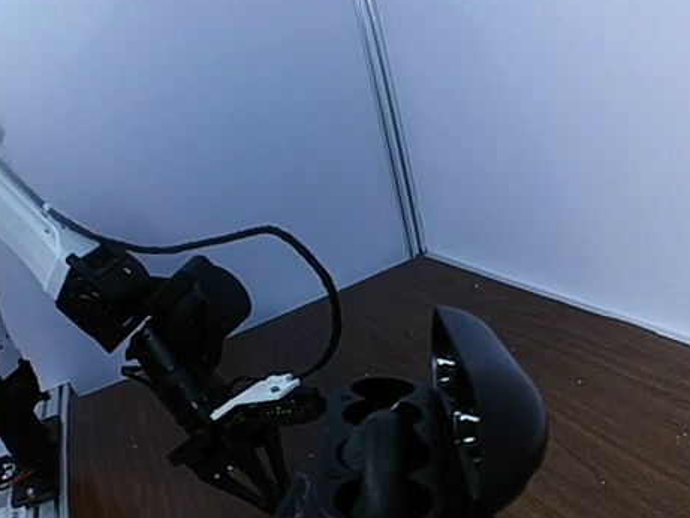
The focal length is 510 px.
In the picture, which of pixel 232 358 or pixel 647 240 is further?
pixel 232 358

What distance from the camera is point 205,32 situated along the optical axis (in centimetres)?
77.2

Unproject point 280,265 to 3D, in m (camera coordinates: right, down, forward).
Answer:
(-0.116, 0.012, 0.913)

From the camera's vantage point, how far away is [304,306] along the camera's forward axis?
2.930ft

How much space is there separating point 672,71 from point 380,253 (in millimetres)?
671

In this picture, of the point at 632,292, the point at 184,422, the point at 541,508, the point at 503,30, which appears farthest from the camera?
the point at 503,30

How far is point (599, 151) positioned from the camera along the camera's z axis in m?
0.576

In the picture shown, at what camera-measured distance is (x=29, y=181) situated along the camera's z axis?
69.4 cm

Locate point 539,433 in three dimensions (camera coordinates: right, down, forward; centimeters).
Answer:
(2.7, 2.5, 6.6)

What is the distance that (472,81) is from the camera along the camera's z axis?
0.736m

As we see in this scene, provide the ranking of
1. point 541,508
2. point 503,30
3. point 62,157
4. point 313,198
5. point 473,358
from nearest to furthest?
point 473,358, point 541,508, point 503,30, point 62,157, point 313,198

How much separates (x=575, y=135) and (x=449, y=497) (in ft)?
2.076

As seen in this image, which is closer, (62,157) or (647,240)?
(647,240)

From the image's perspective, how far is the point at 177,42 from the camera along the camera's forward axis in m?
0.755

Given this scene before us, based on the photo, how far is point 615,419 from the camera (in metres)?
0.442

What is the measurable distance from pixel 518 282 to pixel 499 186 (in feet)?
0.534

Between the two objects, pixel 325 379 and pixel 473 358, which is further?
pixel 325 379

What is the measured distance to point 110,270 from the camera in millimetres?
417

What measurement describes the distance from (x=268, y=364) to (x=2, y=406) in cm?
37.9

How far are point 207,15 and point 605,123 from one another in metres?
0.643

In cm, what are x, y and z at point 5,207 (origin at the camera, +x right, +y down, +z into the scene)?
(-32.0, -4.3, 40.2)

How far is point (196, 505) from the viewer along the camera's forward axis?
47.6cm

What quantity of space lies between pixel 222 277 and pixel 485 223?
0.532 m
